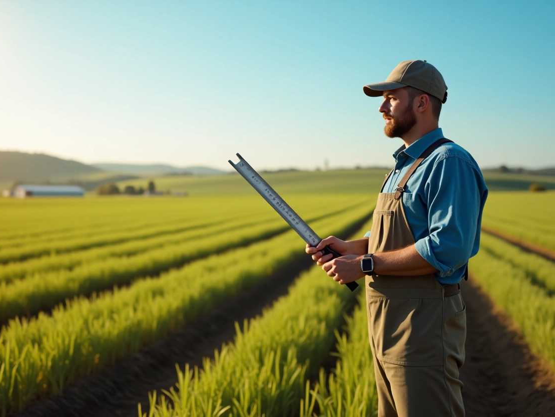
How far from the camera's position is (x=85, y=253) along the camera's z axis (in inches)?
554

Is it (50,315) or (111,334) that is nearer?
(111,334)

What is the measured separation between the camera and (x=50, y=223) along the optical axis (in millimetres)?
27969

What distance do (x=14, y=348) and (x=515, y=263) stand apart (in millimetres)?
12244

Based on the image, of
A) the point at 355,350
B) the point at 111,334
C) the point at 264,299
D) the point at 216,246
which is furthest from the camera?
the point at 216,246

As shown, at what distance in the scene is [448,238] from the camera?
6.63 ft

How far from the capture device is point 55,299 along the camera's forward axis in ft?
29.2

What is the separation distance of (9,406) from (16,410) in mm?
71

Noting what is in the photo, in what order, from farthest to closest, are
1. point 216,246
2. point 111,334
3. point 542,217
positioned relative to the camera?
point 542,217, point 216,246, point 111,334

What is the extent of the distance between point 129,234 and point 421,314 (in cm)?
2036

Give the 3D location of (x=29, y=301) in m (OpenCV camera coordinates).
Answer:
(-4.50, 1.68, 8.48)

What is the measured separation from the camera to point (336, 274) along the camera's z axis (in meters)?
2.32

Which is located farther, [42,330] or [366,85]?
[42,330]

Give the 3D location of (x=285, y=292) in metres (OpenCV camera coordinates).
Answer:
(0.18, 1.98, 10.98)

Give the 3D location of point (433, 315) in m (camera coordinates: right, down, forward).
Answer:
(0.74, 0.51, 2.19)

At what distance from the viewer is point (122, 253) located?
1483cm

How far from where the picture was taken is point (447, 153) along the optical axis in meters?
2.13

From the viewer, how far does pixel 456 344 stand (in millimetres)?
2238

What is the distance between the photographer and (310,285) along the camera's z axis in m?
8.95

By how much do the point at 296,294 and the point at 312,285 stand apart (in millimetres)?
830

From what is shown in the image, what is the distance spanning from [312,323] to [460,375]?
2.02 meters

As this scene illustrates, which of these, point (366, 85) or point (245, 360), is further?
point (245, 360)

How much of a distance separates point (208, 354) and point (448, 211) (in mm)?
5537
